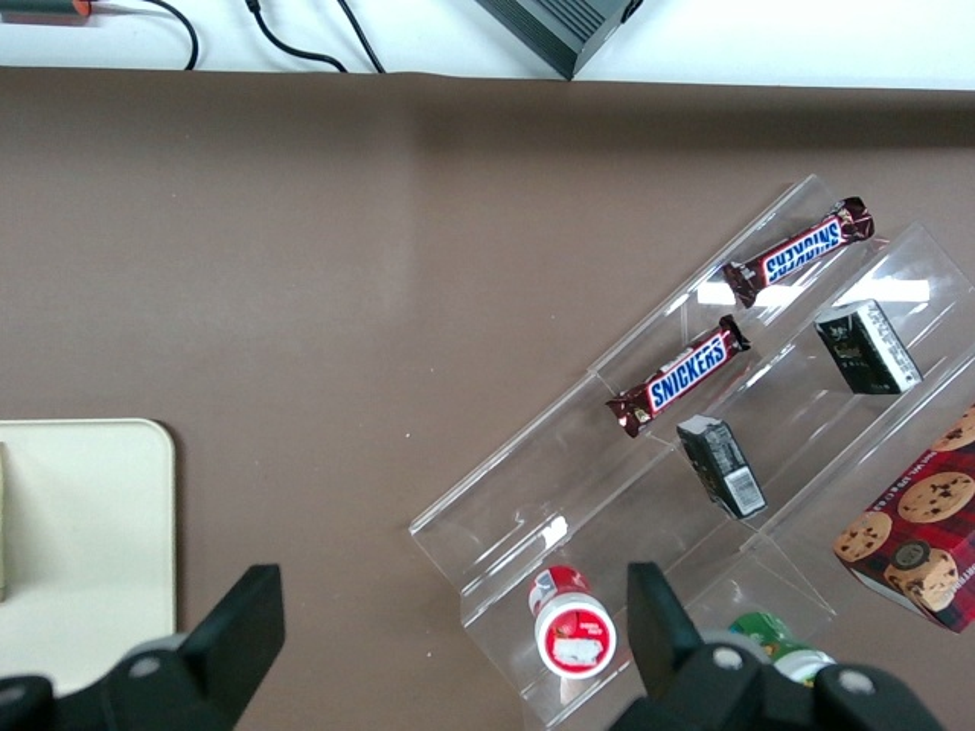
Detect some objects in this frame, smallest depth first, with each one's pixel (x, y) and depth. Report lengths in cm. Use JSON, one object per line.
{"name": "white bottle with red cap", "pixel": [575, 635], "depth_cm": 38.9}
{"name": "small black box", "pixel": [713, 453], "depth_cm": 44.0}
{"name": "chocolate candy bar", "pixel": [858, 335], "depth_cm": 44.9}
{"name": "chocolate candy bar", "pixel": [636, 407], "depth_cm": 52.1}
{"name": "chocolate candy bar", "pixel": [849, 221], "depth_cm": 56.2}
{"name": "clear plastic organizer", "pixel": [572, 488], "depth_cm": 59.4}

